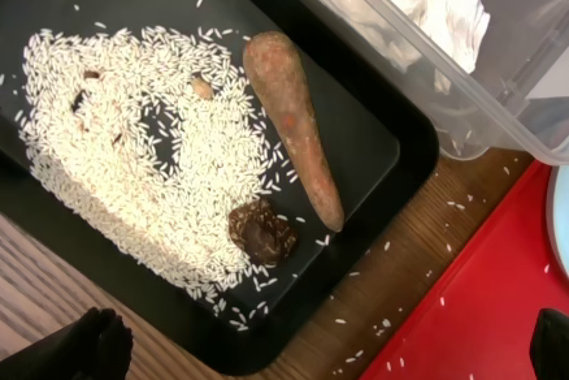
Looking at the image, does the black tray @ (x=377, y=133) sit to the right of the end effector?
Yes.
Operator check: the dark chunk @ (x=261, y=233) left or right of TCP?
left
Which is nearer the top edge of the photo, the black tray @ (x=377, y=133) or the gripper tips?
The black tray @ (x=377, y=133).
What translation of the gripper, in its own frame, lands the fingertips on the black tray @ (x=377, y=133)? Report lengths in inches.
right: 1.2, down: 0.8, forward: 7.6
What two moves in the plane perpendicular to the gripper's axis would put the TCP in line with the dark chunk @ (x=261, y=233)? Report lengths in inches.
left: 1.6, down: 2.4
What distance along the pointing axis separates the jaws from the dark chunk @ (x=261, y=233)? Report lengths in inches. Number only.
5.4
